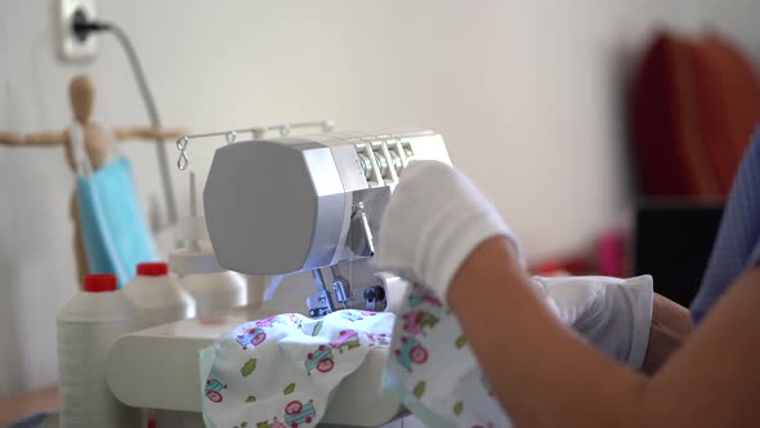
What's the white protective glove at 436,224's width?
About 0.4 ft.
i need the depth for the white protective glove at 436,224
About 3.7 ft.
